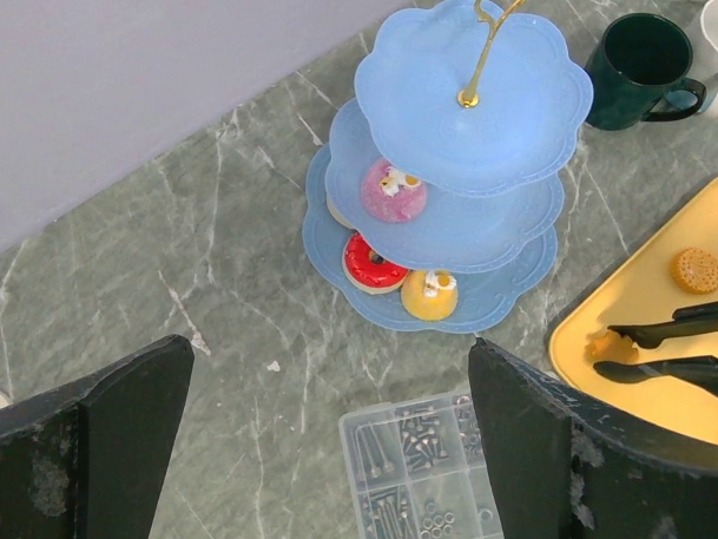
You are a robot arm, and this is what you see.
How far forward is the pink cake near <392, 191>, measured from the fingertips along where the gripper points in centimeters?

23.2

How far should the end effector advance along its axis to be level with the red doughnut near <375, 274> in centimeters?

24.0

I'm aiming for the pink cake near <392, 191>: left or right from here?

right

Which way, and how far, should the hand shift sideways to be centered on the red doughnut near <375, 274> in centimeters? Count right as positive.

3.1

